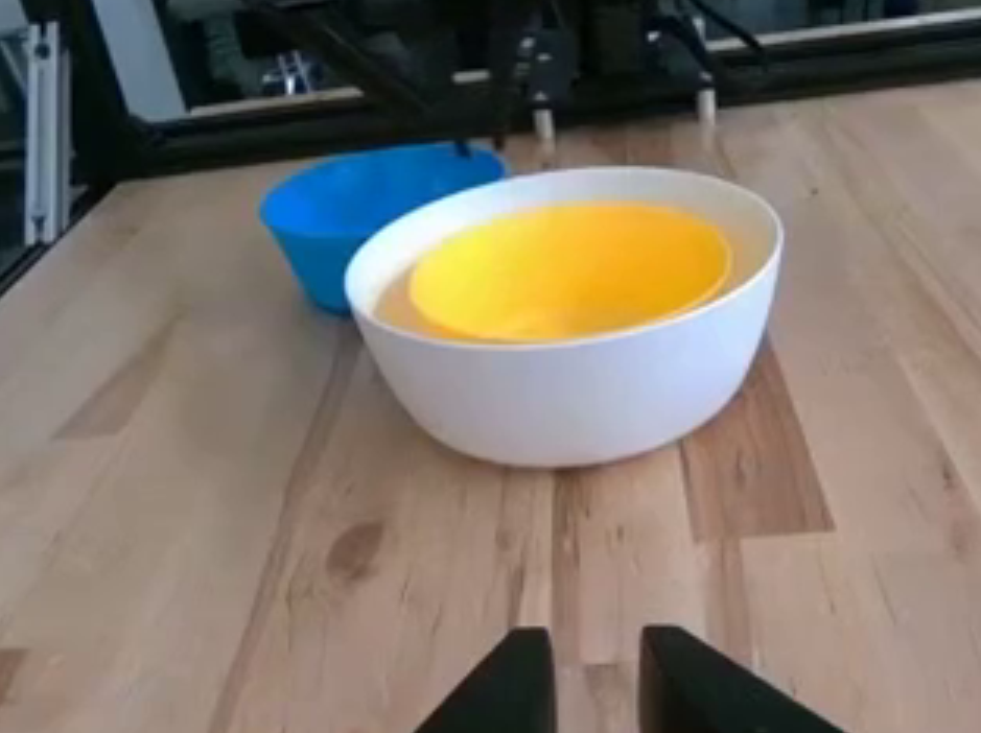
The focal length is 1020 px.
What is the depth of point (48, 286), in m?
0.576
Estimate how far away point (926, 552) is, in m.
0.298
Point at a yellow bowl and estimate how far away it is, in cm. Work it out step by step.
Pixel: (571, 270)
Opposite edges: (409, 291), (732, 250)
Span in pixels = √((732 − 409)² + (291 − 250)²) = 326 px
Real span ≈ 12.2 cm
Depth = focal length × real span / span in pixels = 1020 × 12.2 / 326 = 38.2 cm
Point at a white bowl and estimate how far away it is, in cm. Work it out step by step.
Pixel: (559, 405)
Opposite edges: (368, 347), (774, 289)
Span in pixels = √((774 − 368)² + (347 − 289)²) = 410 px
Real span ≈ 13.4 cm
Depth = focal length × real span / span in pixels = 1020 × 13.4 / 410 = 33.3 cm
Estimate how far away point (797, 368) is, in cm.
39.1
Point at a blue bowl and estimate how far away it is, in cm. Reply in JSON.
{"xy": [327, 208], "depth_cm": 51.3}
